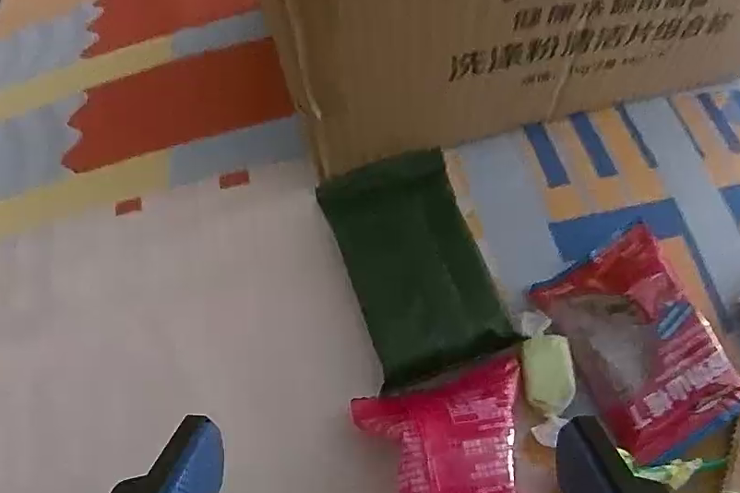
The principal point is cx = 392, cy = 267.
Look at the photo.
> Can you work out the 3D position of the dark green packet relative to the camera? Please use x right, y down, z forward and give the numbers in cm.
[0.9, 0.0, 20.1]
